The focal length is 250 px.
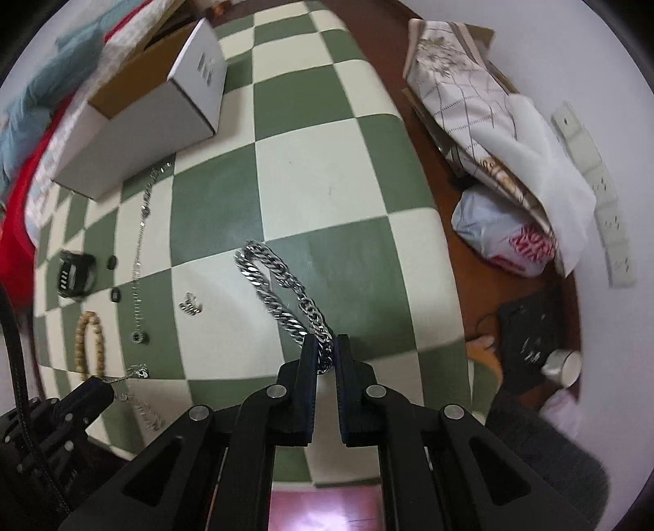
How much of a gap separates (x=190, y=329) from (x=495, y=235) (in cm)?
55.2

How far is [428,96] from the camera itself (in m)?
0.42

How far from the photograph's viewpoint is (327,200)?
148 millimetres

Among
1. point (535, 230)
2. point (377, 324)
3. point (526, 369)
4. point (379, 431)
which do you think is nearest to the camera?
point (379, 431)

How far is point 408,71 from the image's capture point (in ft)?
1.46

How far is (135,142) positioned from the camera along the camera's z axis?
140 mm

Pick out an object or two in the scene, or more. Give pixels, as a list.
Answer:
- chunky silver link bracelet (281,279)

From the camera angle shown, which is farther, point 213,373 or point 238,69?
point 238,69

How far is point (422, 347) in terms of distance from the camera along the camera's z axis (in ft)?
0.43

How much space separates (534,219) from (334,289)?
18.44 inches

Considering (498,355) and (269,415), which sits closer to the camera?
(269,415)

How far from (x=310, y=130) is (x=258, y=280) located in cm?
11.0

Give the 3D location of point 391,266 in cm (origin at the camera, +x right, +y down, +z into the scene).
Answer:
(3.7, -0.6, 13.8)

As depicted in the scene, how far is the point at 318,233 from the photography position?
0.478 feet

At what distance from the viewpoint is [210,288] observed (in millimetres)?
150

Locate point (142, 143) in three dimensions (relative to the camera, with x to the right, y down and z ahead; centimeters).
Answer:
(-15.2, -11.1, 14.5)

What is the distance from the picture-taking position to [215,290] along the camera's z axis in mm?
150

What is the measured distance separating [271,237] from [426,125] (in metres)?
0.58
